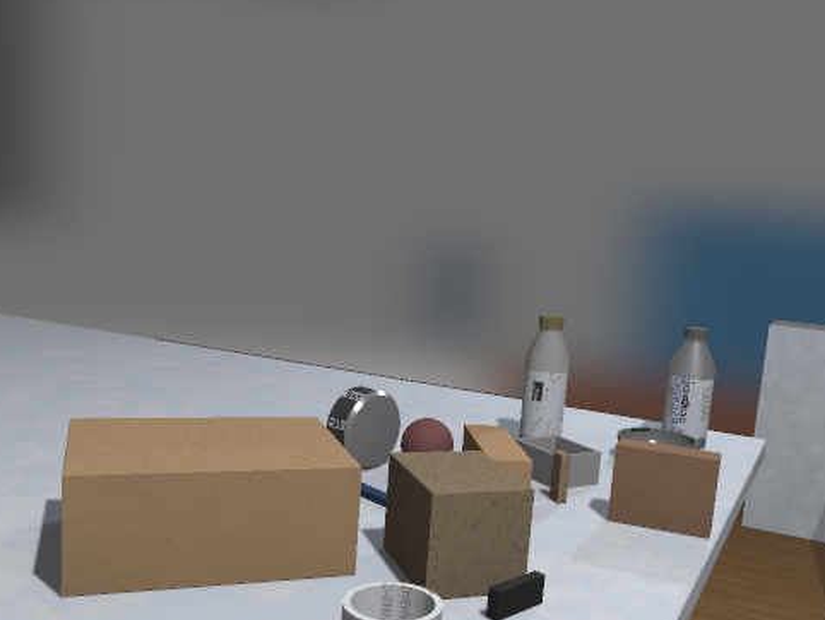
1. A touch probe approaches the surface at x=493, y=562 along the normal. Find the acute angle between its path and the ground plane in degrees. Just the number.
0
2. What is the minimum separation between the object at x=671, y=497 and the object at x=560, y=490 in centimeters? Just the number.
4.7
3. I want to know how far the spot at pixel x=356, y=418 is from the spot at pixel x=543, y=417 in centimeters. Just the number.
26.4
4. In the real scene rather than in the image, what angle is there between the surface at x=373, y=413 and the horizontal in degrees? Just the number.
90
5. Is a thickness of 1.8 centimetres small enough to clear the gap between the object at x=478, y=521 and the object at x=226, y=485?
yes
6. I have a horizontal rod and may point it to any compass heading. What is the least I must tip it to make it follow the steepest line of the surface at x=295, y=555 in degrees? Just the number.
90
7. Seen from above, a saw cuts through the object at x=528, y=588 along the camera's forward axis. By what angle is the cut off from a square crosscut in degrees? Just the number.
43
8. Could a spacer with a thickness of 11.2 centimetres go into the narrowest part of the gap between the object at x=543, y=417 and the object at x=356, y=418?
yes
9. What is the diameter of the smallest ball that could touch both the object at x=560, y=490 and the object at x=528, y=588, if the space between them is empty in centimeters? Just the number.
23.7
